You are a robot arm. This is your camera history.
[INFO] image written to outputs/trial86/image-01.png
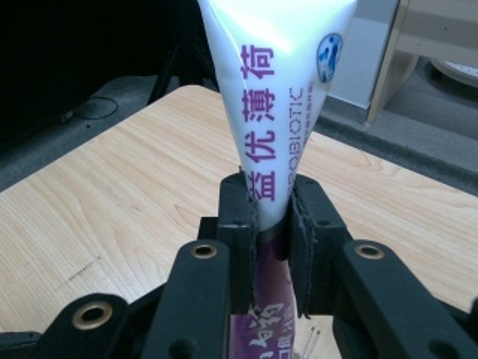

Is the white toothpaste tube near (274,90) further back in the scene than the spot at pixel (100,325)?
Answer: yes
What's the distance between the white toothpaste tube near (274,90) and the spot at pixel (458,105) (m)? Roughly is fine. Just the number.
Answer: 1.70
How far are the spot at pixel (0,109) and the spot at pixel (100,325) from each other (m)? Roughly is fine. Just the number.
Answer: 1.47
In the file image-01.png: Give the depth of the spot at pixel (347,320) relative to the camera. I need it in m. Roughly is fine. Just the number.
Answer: 0.07
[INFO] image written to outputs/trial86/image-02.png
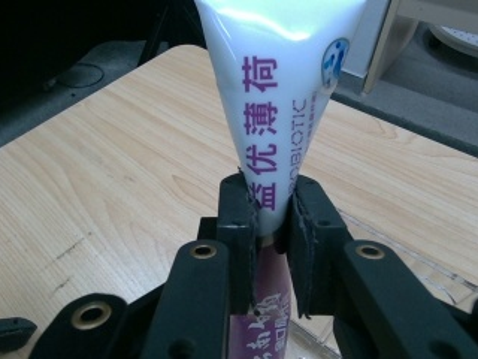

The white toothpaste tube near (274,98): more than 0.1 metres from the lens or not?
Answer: no
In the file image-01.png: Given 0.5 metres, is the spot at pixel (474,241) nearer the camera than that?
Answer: yes
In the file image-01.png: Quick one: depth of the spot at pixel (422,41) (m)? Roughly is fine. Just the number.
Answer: 1.09
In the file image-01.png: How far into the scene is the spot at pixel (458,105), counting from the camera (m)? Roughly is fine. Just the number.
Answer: 1.44
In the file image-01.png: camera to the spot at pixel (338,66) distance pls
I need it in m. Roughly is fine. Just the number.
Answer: 1.31
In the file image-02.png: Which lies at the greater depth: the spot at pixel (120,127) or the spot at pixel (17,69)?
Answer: spot at pixel (17,69)
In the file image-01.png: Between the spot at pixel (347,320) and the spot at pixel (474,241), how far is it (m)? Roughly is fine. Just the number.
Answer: 0.27
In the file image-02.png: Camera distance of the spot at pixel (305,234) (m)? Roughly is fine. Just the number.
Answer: 0.08
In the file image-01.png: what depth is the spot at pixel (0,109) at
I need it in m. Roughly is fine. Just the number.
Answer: 1.21
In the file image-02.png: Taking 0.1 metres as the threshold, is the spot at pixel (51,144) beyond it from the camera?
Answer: yes
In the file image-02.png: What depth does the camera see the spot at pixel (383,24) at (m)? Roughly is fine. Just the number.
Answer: 1.14
